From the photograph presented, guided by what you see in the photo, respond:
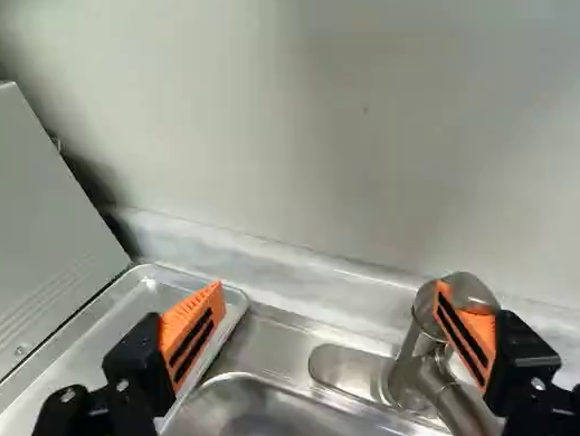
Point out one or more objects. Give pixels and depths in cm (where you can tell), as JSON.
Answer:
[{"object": "curved brushed-metal faucet", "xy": [411, 377]}, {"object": "shallow metal tray", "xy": [83, 362], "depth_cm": 39.4}]

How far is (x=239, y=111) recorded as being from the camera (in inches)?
11.79

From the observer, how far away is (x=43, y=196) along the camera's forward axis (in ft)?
1.199

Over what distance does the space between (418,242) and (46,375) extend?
0.516 meters

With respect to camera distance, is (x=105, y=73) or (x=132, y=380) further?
(x=105, y=73)

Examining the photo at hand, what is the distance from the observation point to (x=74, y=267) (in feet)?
1.359

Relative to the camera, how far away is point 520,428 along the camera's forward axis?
74 mm

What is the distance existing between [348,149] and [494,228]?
0.572 ft

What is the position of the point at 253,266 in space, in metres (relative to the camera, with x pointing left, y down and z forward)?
(0.056, 0.076, 0.421)

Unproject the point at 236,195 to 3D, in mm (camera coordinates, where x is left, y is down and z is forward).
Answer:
(72, -31, 379)

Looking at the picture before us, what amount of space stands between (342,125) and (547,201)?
0.205m

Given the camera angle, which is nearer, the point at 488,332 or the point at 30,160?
the point at 488,332

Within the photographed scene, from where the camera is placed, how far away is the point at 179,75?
0.306 m

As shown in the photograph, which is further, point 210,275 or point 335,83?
point 210,275

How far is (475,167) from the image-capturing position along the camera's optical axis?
22.6cm

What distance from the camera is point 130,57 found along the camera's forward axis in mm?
319

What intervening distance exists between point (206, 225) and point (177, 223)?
5.5 centimetres

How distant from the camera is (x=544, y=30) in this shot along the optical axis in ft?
0.518
